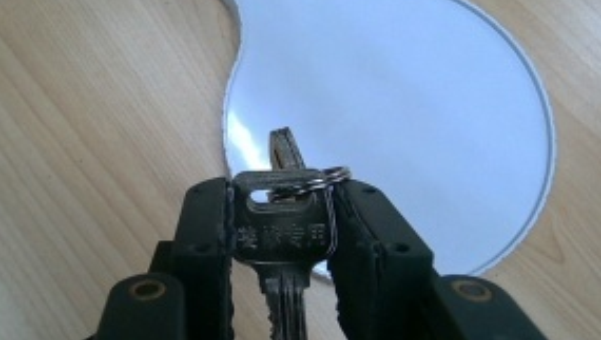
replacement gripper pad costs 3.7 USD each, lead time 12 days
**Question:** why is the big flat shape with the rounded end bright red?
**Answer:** It isn't red, it's a pale bluish white.

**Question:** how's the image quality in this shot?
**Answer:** It's a bit soft and grainy, but well lit enough to make out the main objects.

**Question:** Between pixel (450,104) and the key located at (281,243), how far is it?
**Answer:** 7.4 inches

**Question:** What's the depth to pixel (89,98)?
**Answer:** 9.3 inches

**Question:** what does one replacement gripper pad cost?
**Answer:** One replacement pad costs 3.7 USD.

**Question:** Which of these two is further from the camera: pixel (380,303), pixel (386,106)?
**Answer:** Pixel (386,106)

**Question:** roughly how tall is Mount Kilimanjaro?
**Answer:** It's about 5,895 metres above sea level.

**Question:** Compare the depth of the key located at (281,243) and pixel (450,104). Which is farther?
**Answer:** Pixel (450,104)

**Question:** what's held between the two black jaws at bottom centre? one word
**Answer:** key

